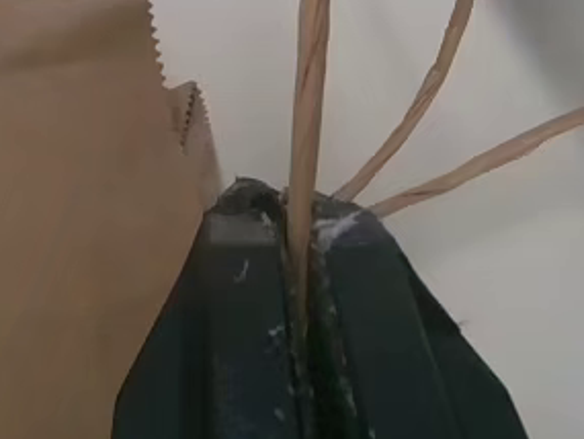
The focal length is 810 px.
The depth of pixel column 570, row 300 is 0.157 m.
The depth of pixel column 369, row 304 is 0.071 m.
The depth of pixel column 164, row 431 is 0.063 m.
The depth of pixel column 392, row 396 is 0.064 m.
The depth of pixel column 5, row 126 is 0.116 m.
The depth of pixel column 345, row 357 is 0.067 m.
